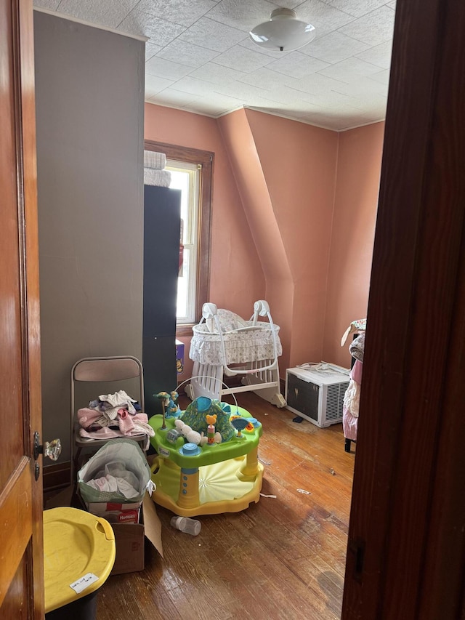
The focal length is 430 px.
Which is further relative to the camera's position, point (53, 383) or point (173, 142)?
point (173, 142)

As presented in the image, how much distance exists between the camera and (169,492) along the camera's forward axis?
2322 mm

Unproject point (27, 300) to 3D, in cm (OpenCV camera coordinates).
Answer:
(-44, -2, 93)

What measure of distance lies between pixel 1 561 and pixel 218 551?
1447mm

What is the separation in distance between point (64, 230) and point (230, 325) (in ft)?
6.03

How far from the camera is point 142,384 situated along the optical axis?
97.8 inches

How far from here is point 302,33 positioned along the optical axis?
2143 mm

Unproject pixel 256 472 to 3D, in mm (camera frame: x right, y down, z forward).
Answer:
(137, 944, 2518)

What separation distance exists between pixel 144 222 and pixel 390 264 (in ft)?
7.33

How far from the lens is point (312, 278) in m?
4.09

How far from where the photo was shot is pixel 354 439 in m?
2.87

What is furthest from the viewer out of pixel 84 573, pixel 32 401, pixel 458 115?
pixel 84 573

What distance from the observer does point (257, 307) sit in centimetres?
380

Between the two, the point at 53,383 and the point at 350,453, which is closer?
the point at 53,383

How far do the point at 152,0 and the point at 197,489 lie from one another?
235 centimetres

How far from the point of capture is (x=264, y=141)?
11.6 feet

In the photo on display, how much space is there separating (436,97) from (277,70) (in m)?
2.53

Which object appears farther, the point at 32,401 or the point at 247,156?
the point at 247,156

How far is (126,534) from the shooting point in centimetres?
179

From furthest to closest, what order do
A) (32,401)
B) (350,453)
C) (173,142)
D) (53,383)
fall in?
(173,142) > (350,453) > (53,383) > (32,401)

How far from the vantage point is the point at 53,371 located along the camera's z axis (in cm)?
236

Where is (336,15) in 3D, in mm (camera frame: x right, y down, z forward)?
(489, -1381, 2037)

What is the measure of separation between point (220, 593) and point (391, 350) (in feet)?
5.35
